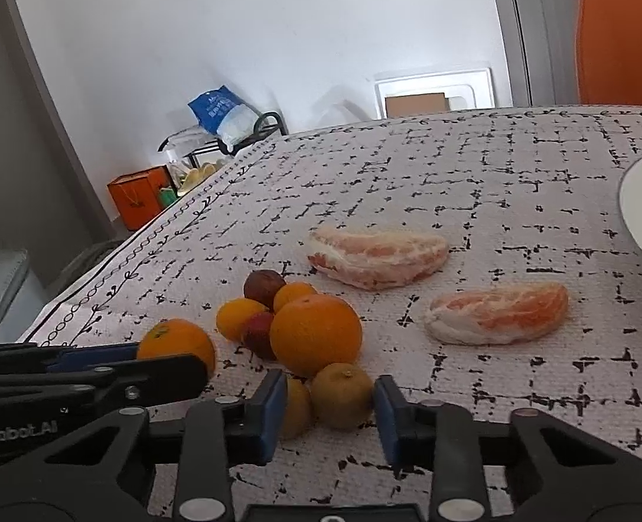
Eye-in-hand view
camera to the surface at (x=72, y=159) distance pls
Depth: 228.1 cm.
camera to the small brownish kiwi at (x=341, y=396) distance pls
Depth: 15.9 cm.
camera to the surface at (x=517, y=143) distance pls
Depth: 33.9 cm.
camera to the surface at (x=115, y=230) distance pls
Depth: 254.3 cm.
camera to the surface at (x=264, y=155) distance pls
Depth: 51.1 cm.
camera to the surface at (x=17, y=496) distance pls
Depth: 4.9 cm.
